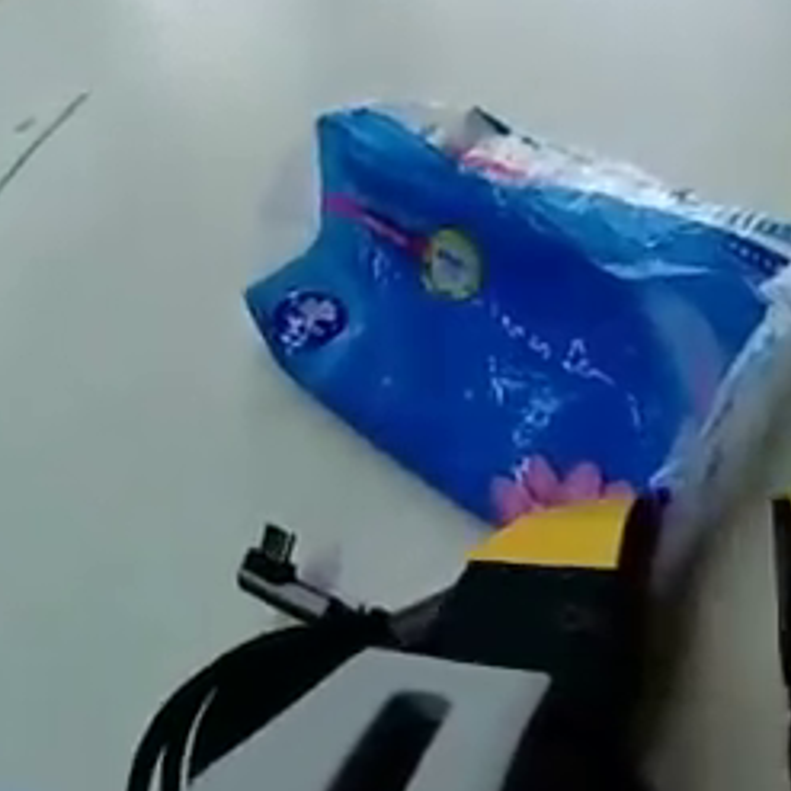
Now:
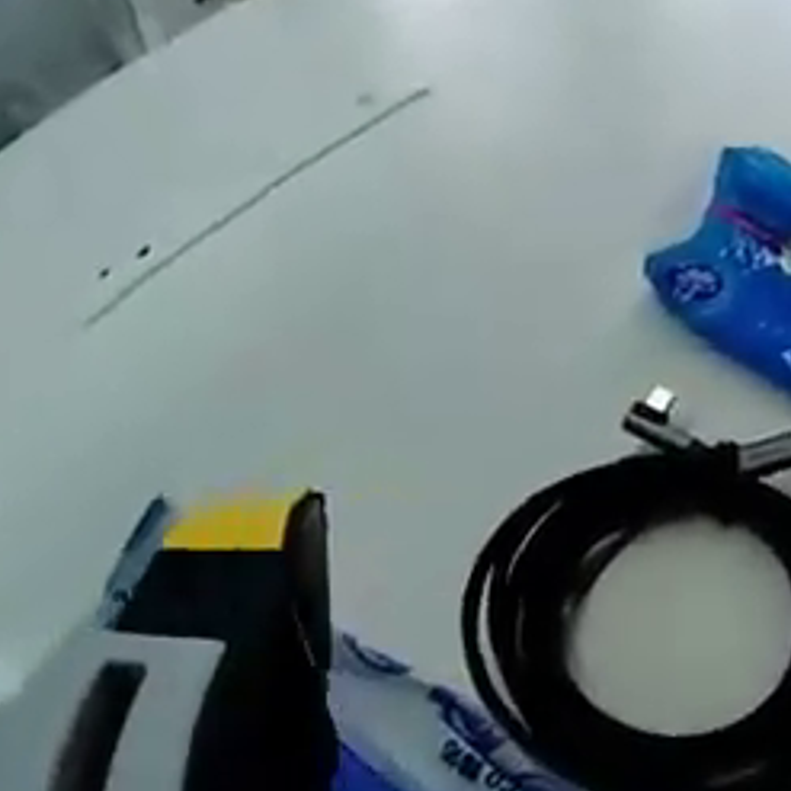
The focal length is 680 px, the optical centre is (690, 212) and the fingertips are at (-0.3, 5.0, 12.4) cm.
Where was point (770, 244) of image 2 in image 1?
[407, 252]
